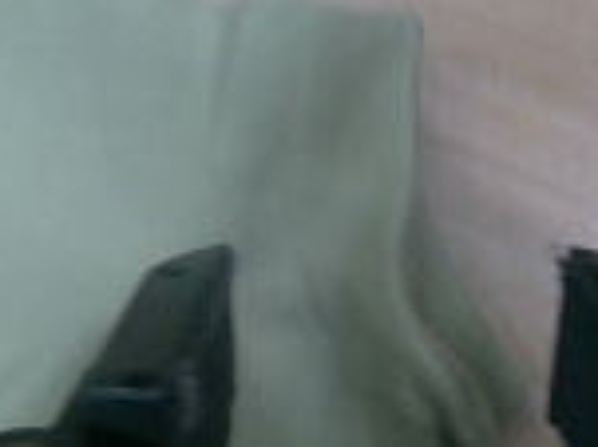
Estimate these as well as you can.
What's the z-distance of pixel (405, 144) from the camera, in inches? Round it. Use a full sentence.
The estimated depth of pixel (405, 144) from the camera is 5 inches.

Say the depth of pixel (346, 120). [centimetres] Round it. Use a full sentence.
The depth of pixel (346, 120) is 13 centimetres.

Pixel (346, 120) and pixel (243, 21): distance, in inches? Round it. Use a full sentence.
Between pixel (346, 120) and pixel (243, 21), the distance is 1 inch.

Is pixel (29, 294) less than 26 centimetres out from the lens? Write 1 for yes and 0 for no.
1

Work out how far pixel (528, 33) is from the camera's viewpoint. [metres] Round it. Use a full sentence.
Looking through the camera, pixel (528, 33) is about 0.15 metres away.

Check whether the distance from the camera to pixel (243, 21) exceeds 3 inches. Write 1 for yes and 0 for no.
1

